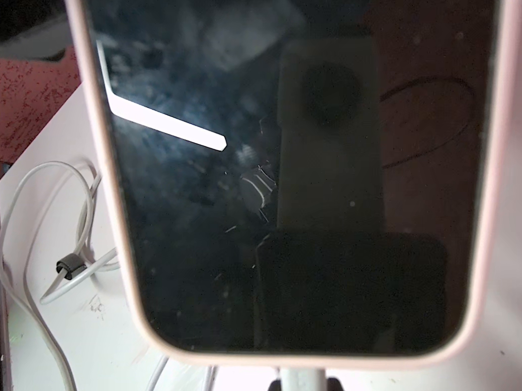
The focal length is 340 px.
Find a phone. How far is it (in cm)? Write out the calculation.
Location: (238, 145)
Edge pixels: (94, 138), (504, 138)
Size in the image = 504 - 94 = 410 px
Actual size ≈ 7.5 cm
Depth = focal length × actual size / size in the image = 340 × 7.5 / 410 = 6.2 cm
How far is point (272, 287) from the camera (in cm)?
6.9
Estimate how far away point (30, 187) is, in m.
0.419
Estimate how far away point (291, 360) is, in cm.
7.2
